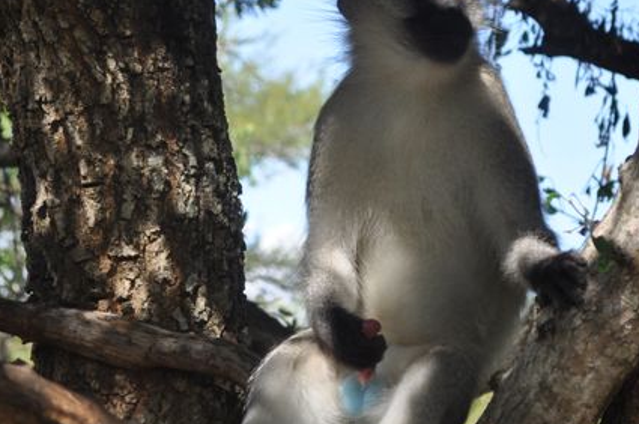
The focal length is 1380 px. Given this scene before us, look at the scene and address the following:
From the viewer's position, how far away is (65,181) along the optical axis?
337 centimetres

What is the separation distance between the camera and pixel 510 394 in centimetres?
296

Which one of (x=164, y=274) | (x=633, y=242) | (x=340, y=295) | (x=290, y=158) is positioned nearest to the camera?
(x=633, y=242)

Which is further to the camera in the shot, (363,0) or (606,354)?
(363,0)

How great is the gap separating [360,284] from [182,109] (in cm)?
94

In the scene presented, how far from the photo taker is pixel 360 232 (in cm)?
418

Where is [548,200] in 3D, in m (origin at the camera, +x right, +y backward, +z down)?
(0.66, -3.96, -0.03)

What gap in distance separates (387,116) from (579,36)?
1083 mm

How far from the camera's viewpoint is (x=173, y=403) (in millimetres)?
3362

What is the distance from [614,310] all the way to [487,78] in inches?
59.0

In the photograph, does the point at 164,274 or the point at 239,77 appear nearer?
the point at 164,274

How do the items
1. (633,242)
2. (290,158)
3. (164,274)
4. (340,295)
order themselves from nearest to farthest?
(633,242) < (164,274) < (340,295) < (290,158)

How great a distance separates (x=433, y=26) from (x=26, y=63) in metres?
1.33

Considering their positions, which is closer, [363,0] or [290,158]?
[363,0]

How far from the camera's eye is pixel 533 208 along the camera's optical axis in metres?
3.89

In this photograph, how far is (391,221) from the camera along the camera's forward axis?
4125mm

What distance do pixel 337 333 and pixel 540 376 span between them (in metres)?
1.03

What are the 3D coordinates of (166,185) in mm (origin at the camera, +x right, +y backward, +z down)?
(-378, -3397, -65)

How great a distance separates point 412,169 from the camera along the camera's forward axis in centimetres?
411

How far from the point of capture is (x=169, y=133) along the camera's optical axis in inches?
135

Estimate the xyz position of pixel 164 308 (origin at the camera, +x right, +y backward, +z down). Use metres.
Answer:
(-0.38, -3.39, 0.24)

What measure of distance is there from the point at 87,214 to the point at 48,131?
225 millimetres

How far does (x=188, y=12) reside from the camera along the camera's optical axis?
353 centimetres
